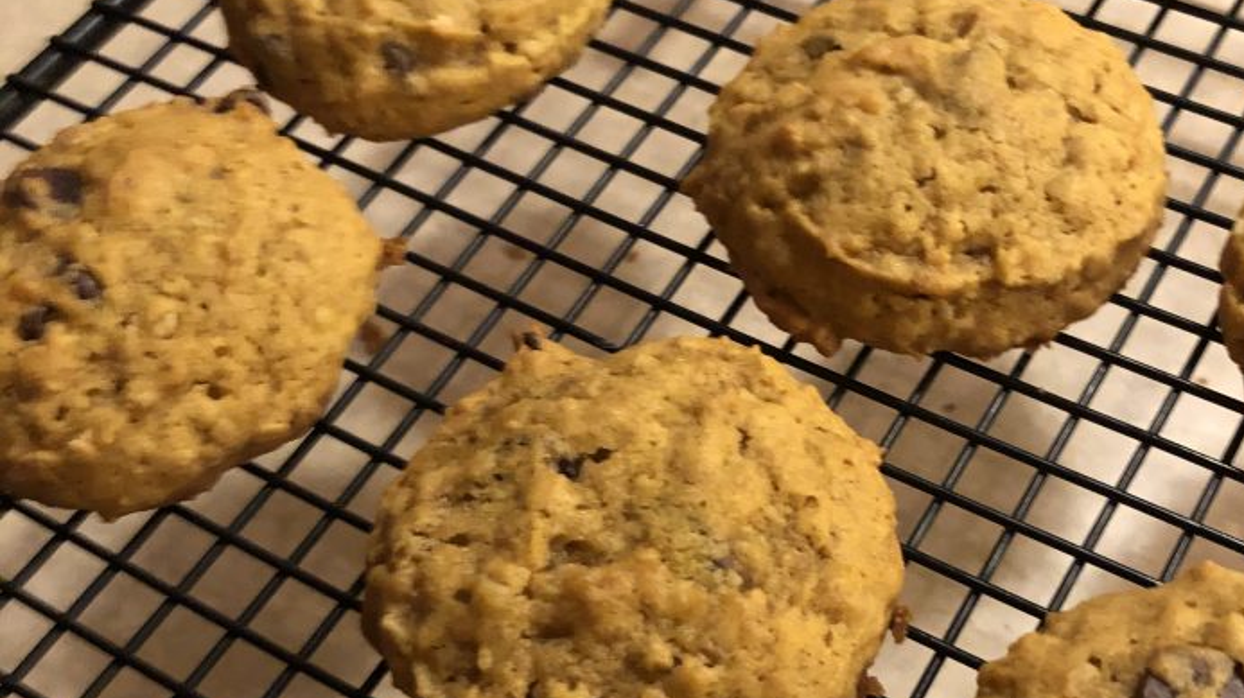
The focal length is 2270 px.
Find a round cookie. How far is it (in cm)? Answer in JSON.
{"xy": [632, 582], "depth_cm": 23.6}
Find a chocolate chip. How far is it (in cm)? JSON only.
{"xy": [1185, 680], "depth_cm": 23.1}
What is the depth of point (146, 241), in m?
0.265
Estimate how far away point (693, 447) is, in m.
0.245
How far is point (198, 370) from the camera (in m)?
0.262
